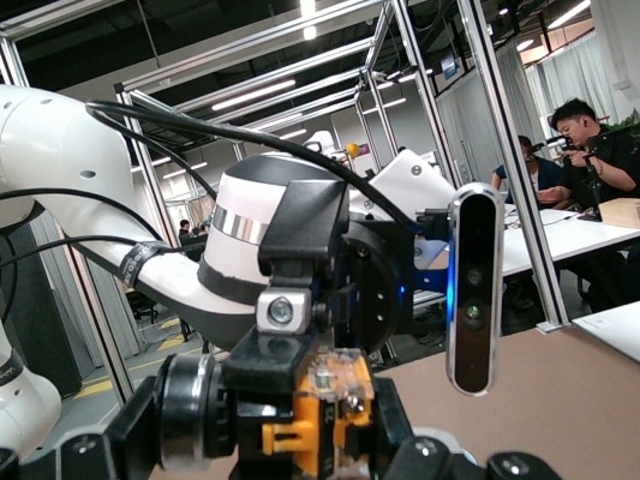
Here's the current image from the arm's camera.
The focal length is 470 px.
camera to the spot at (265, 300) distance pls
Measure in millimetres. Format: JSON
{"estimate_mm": 152}

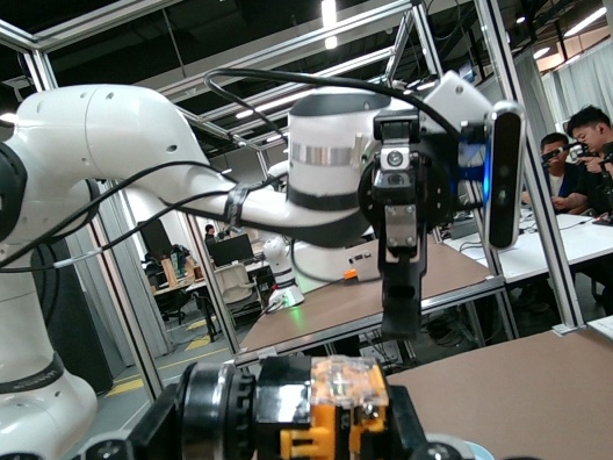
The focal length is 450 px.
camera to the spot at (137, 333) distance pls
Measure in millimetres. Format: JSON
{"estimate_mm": 1277}

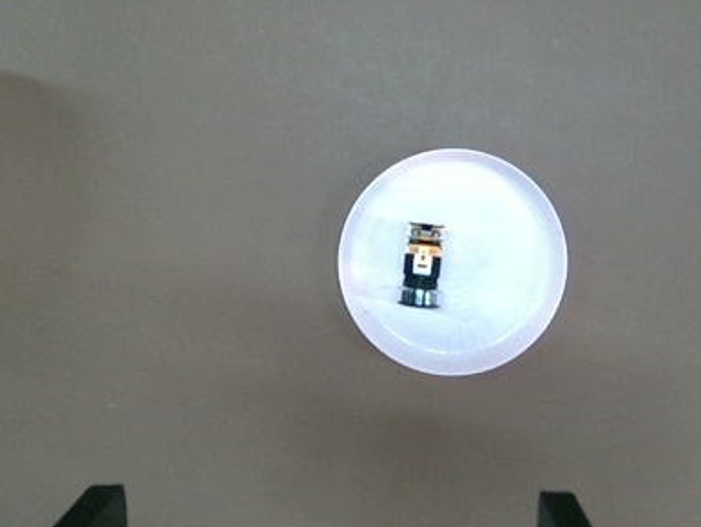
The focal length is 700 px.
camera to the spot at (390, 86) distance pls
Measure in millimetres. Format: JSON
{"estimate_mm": 573}

